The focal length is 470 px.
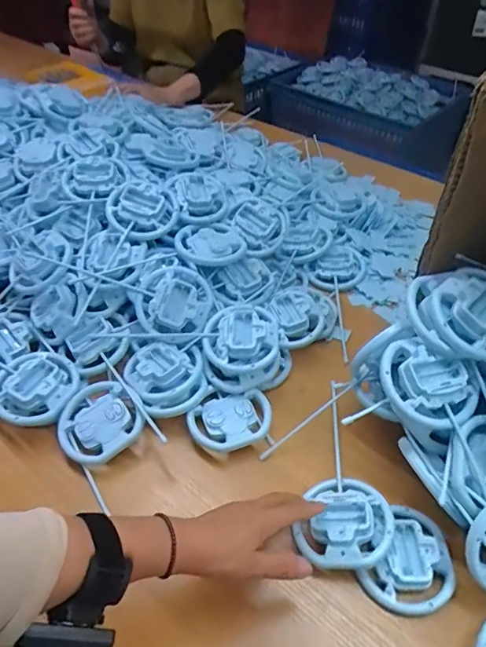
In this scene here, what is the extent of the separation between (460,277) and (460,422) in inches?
5.93

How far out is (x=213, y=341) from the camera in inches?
24.46

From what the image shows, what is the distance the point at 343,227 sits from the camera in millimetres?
877

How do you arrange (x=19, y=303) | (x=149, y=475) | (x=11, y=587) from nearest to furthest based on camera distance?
(x=11, y=587), (x=149, y=475), (x=19, y=303)

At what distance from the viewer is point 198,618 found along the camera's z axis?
0.472 m

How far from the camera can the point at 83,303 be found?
2.093 ft

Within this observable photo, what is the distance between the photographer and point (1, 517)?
0.332 m

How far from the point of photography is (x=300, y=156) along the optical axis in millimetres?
1144

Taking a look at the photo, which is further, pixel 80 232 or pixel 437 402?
pixel 80 232

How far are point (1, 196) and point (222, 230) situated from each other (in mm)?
357

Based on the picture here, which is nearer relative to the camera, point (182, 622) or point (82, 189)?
point (182, 622)

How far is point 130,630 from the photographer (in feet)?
1.497

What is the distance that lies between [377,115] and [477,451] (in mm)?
2475

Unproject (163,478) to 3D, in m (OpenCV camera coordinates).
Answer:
(-0.098, 0.190, 0.578)

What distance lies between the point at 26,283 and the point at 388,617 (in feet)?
1.949

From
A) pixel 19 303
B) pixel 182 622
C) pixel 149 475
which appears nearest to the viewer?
pixel 182 622

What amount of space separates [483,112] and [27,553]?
492 mm

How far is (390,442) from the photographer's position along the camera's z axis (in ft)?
1.959

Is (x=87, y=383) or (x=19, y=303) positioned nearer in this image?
(x=87, y=383)

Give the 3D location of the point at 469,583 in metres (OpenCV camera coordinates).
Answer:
(0.223, 0.257, 0.466)

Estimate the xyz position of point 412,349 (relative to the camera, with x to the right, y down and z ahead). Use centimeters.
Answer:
(17.6, 2.6, 48.9)

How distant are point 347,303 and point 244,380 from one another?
0.269 meters

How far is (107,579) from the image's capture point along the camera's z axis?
13.74 inches
